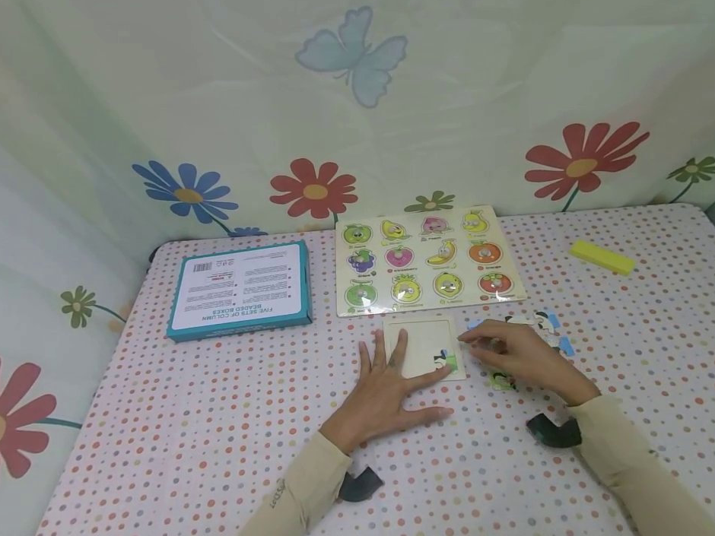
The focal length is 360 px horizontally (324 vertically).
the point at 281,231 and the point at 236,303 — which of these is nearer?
the point at 236,303

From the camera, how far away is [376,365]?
19.96 inches

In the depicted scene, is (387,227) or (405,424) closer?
(405,424)

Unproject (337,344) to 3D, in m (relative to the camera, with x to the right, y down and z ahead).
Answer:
(-0.031, 0.131, 0.559)

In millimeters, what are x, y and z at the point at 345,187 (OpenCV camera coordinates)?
(-20, -153, 616)

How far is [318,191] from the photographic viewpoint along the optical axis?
0.62m

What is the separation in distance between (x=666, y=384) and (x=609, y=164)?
1.164ft

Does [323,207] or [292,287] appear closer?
[292,287]

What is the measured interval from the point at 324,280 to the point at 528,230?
374 mm

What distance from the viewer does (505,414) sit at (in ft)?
1.51

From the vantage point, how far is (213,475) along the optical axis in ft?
1.55

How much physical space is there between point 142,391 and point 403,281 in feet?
1.47

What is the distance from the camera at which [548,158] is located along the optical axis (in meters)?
0.55

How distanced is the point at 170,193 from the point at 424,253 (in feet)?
1.45

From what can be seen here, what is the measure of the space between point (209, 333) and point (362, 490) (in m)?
0.34

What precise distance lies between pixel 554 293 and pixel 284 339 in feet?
1.41

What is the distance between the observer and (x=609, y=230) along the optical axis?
2.000 ft

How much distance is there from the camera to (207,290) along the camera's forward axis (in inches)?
24.21

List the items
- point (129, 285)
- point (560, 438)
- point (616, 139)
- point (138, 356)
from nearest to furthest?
point (560, 438) < point (616, 139) < point (138, 356) < point (129, 285)

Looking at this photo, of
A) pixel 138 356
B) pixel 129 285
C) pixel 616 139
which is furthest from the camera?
pixel 129 285

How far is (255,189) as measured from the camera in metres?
0.60

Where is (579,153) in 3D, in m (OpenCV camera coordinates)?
(0.326, -0.187, 0.524)

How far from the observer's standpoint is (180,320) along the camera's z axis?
585mm
